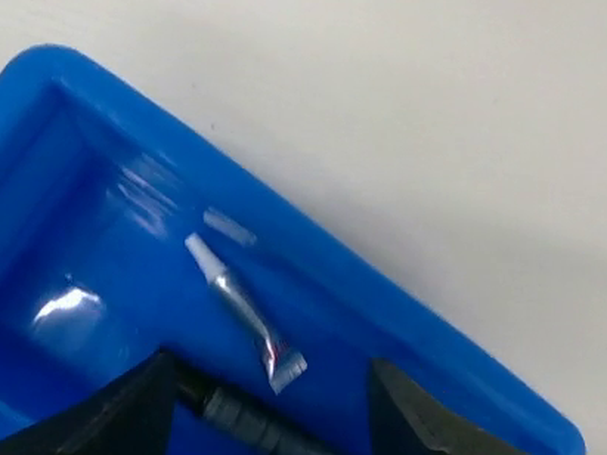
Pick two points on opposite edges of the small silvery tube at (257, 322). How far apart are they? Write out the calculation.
Actual span: about 5.8 cm
Edges: (216, 255), (292, 380)
Apparent span = sqrt((292 - 216)^2 + (380 - 255)^2) = 146 px
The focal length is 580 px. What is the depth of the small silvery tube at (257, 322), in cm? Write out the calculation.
Depth = focal length * actual span / apparent span = 580 * 5.8 / 146 = 23.0 cm
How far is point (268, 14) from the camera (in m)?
0.233
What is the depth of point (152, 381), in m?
0.129
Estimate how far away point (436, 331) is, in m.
0.161
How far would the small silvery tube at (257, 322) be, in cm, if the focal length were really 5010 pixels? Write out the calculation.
Depth = focal length * actual span / apparent span = 5010 * 5.8 / 146 = 199.0 cm
